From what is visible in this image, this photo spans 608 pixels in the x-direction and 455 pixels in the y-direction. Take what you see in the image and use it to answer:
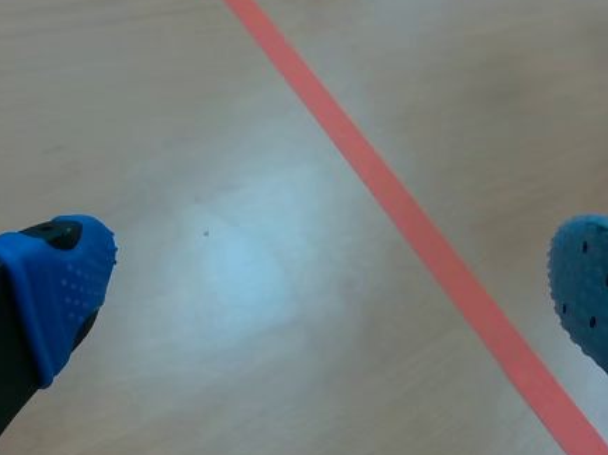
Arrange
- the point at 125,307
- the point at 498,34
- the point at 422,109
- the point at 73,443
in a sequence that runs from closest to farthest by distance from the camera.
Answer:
the point at 73,443, the point at 125,307, the point at 422,109, the point at 498,34

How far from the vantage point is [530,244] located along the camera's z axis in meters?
0.288

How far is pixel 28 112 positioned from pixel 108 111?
0.127 ft

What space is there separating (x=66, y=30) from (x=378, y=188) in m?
0.198

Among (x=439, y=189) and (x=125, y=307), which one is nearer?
(x=125, y=307)

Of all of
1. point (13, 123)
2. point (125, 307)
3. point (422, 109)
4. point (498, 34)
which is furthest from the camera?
point (498, 34)

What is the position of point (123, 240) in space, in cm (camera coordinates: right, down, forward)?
(-8.0, 0.6, 24.3)

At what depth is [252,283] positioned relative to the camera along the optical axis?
0.804ft

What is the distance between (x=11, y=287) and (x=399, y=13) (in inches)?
13.83

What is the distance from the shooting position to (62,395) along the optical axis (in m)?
0.204

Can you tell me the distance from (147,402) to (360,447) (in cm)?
8.4

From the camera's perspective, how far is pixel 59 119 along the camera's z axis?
0.271 m

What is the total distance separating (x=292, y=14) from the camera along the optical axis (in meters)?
0.353

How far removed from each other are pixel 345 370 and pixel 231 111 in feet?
0.493

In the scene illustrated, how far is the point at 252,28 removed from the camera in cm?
33.7

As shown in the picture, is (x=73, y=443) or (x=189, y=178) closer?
(x=73, y=443)

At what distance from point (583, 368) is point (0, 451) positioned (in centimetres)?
24.3

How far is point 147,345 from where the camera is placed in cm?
22.1

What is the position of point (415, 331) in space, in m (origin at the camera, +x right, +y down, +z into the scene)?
(0.049, 0.046, 0.248)

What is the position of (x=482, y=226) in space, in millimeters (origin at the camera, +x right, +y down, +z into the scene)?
(93, -1, 289)

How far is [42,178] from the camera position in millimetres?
252

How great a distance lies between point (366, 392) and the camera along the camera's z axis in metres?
0.229

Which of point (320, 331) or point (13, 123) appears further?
point (13, 123)
